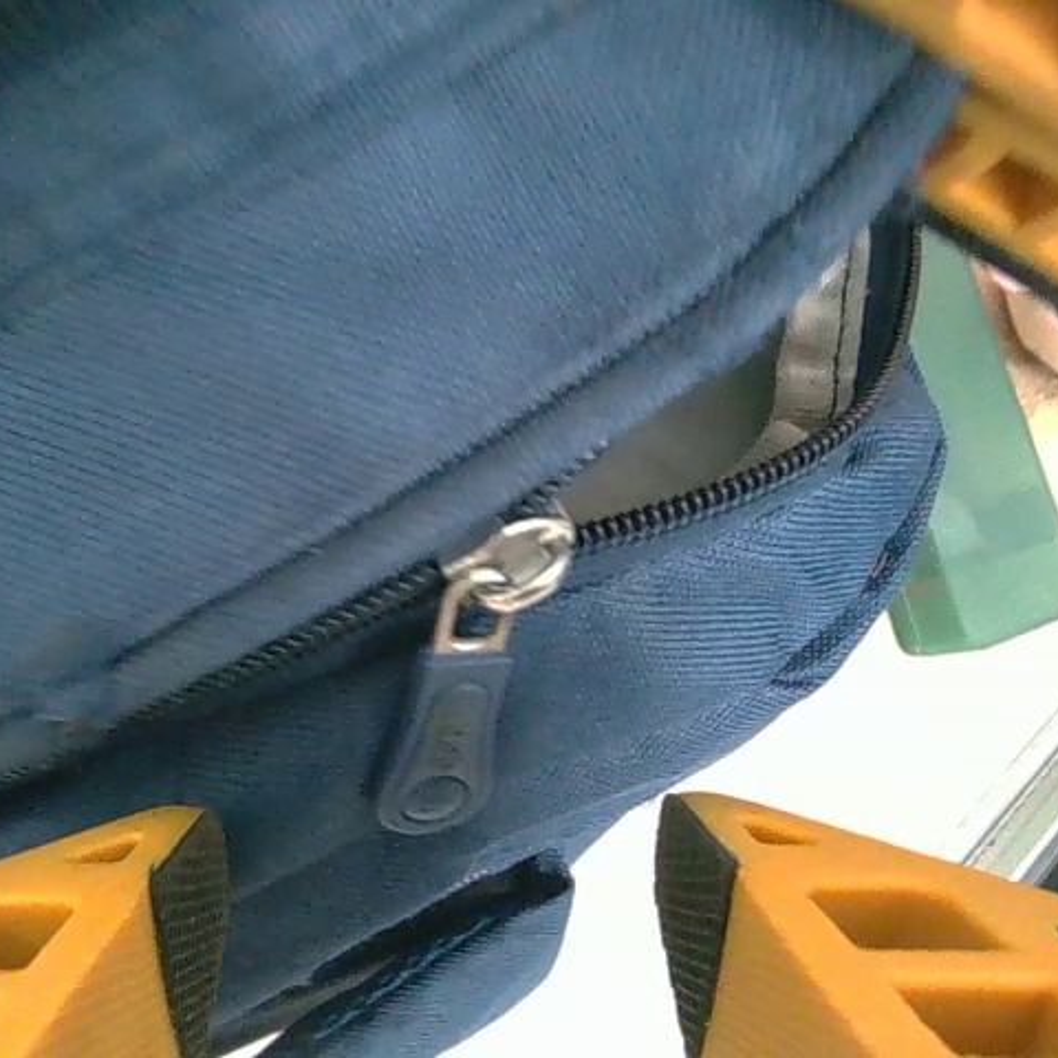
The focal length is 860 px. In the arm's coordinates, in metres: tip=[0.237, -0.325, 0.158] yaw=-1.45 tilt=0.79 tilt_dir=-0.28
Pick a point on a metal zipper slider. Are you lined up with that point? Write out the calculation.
Metal zipper slider: at (437, 787)
Where the gripper would land if lowered vertically: (416, 832)
Offset right in the picture ~ 0.002 m
Offset up in the picture ~ 0.005 m
Picture right, in the arm's axes = (cos(yaw), sin(yaw)) = (cos(-1.45), sin(-1.45)) = (0.121, -0.993)
Picture up, in the arm's axes = (-sin(yaw), cos(yaw)) = (0.993, 0.121)
Move = offset right * picture right + offset up * picture up = 0.002 * (0.121, -0.993) + 0.005 * (0.993, 0.121) = (0.005, -0.001) m
Target = tip + move = (0.237, -0.325) + (0.005, -0.001) = (0.242, -0.326) m
Distance to move = sqrt(0.005**2 + (-0.001)**2) = 0.005 m
Lined up (within 0.02 m)? 0.005 < 0.02, so yes
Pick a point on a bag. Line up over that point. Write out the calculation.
Bag: at (166, 325)
Where the gripper would land if lowered vertically: (416, 832)
Offset right in the picture ~ -0.033 m
Offset up in the picture ~ 0.040 m
Picture right, in the arm's axes = (cos(yaw), sin(yaw)) = (cos(-1.45), sin(-1.45)) = (0.121, -0.993)
Picture up, in the arm's axes = (-sin(yaw), cos(yaw)) = (0.993, 0.121)
Move = offset right * picture right + offset up * picture up = -0.033 * (0.121, -0.993) + 0.040 * (0.993, 0.121) = (0.036, 0.038) m
Target = tip + move = (0.237, -0.325) + (0.036, 0.038) = (0.273, -0.287) m
Distance to move = sqrt(0.036**2 + 0.038**2) = 0.052 m
Lined up before moving (within 0.02 m)? 0.052 >= 0.02, so no
